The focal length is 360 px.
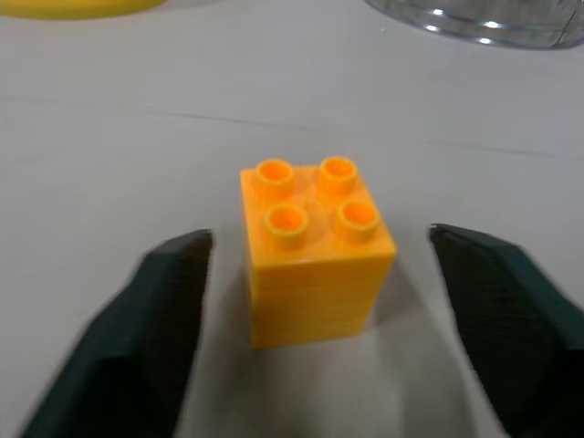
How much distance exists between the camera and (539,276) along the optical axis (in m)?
0.066

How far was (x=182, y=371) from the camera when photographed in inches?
2.90

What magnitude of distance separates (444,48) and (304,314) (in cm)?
28.9

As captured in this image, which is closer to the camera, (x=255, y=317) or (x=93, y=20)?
(x=255, y=317)

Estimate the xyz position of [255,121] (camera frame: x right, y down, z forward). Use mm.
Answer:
(-19, -47, 176)

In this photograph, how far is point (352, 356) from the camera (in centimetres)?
10.1

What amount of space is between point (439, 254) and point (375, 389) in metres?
0.040

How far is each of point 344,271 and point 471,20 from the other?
317mm

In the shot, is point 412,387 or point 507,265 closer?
point 507,265

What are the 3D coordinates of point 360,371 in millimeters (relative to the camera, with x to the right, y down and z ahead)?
(18, 42, 98)

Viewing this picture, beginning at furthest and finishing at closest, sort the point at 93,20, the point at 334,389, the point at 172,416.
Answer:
the point at 93,20 > the point at 334,389 > the point at 172,416

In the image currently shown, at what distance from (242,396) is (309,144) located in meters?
0.114

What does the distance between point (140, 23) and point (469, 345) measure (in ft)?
0.950

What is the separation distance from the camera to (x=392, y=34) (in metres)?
0.305

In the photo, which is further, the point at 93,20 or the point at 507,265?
the point at 93,20

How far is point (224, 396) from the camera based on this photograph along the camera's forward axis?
3.49 inches

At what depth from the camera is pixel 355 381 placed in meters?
0.096

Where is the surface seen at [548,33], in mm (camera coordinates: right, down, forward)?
(214, -157, 300)

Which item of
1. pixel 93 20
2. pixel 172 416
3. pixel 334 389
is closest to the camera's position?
pixel 172 416

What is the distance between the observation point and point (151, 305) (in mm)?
63

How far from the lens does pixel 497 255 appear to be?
0.239ft

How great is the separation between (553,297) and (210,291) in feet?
0.275

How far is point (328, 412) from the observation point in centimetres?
9.0
